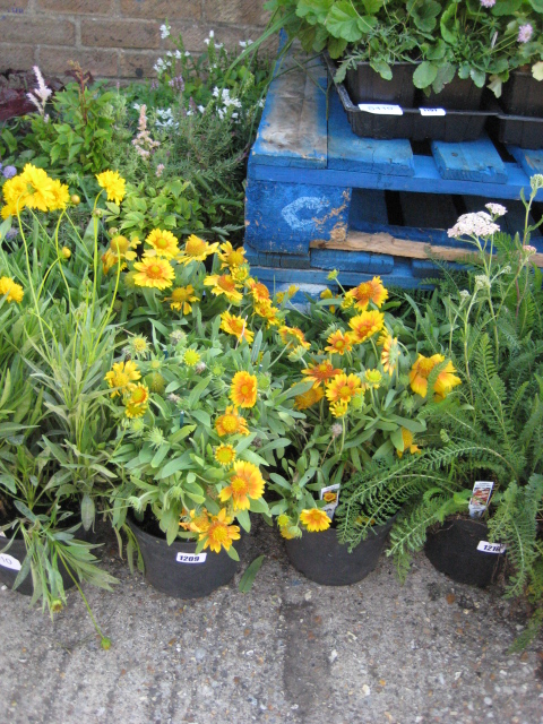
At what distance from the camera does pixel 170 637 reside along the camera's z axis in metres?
1.62

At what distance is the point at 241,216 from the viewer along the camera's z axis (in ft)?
7.37

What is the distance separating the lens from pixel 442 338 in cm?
177

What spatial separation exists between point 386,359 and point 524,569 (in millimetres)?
528

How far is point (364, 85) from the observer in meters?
1.83

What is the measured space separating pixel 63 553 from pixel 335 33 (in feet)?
4.69

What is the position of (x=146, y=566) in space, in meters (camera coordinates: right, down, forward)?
(-0.30, 0.50, 1.66)

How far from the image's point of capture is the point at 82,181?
6.67ft

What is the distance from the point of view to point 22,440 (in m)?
1.45

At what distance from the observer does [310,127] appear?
1.93 metres

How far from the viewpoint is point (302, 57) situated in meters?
2.62

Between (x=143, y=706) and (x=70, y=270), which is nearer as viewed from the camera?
(x=143, y=706)

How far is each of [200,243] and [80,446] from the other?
1.83 ft

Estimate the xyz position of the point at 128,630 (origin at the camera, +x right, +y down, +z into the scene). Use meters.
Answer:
(-0.34, 0.64, 1.63)

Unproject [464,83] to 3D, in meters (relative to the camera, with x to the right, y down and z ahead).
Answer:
(0.51, -0.74, 1.82)

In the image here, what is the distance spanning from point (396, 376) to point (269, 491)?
0.45m

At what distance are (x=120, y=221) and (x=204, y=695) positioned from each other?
50.7 inches

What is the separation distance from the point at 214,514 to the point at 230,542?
0.07 m

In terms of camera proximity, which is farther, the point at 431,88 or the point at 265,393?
the point at 431,88

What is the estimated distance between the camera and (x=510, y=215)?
2.22 metres
